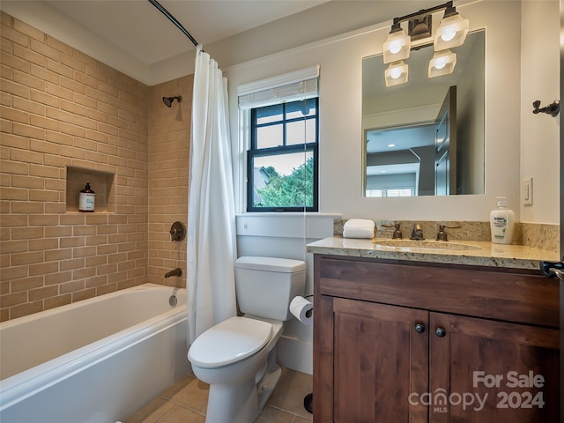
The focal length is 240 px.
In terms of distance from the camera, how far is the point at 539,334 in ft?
2.42

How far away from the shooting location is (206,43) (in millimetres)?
1981

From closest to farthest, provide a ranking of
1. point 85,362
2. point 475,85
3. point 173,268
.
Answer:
point 85,362, point 475,85, point 173,268

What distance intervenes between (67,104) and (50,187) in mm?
602

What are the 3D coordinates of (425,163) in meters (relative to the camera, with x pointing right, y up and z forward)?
(0.85, 0.29, 1.40)

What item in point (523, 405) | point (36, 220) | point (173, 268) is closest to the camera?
point (523, 405)

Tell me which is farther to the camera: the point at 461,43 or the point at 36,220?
the point at 36,220

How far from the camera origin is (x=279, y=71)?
1714mm

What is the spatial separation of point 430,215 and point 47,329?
2423 millimetres

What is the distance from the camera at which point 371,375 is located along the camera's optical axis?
938 mm

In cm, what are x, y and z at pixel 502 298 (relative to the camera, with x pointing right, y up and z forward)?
(72, -28, 77)

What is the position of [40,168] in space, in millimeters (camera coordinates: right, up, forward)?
(-1572, 279, 1539)

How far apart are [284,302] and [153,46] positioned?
2324 millimetres

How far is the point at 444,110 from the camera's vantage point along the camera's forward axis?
1371 millimetres

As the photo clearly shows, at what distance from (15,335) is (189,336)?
94cm

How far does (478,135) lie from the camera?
1.29 meters

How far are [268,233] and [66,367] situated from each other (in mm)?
1204

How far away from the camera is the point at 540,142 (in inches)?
39.6

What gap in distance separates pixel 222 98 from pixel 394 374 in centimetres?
188

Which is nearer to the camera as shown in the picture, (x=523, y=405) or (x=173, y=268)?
(x=523, y=405)

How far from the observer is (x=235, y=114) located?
1878mm

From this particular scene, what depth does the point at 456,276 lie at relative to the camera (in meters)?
0.83
